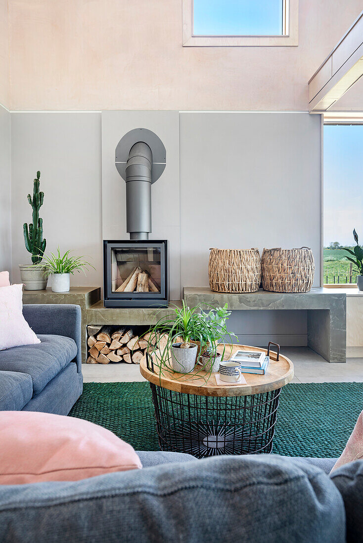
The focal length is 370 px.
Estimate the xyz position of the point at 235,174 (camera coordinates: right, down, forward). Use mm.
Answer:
(584, -1049, 4008)

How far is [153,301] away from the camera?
349 centimetres

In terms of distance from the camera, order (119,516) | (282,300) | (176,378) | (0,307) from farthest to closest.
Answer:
(282,300) > (0,307) > (176,378) > (119,516)

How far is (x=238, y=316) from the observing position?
4.05 metres

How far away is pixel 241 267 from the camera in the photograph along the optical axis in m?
3.47

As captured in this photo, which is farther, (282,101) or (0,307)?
(282,101)

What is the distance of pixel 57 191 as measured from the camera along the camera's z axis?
4.00 m

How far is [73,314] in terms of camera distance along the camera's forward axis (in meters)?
2.46

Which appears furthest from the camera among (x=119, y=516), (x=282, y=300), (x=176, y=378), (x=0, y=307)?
(x=282, y=300)

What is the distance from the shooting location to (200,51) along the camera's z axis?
3928mm

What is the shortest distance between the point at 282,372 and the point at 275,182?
2.71 meters

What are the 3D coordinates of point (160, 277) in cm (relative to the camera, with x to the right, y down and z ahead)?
(-19, 6, 352)

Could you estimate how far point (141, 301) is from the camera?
11.4 feet

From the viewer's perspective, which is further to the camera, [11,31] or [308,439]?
[11,31]

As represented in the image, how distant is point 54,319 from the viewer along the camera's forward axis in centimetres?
246

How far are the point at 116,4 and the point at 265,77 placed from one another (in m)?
1.74

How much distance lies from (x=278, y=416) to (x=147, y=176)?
8.20ft

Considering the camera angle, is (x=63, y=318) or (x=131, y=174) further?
(x=131, y=174)

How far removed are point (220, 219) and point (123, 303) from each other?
140 centimetres

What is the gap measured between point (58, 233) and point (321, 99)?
118 inches

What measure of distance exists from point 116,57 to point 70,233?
1934 mm

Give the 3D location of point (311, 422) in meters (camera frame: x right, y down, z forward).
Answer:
(0.76, 0.88, 2.16)

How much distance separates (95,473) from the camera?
490mm
